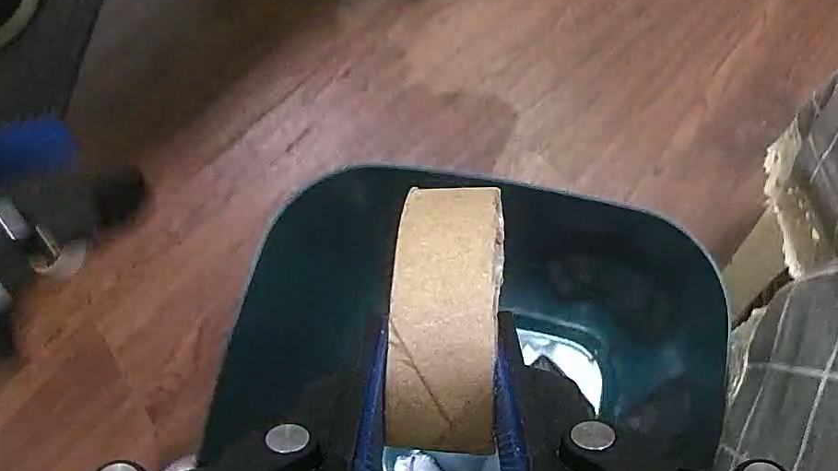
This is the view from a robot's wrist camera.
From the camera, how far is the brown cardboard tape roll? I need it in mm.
116 millimetres

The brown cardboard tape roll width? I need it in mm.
21 millimetres

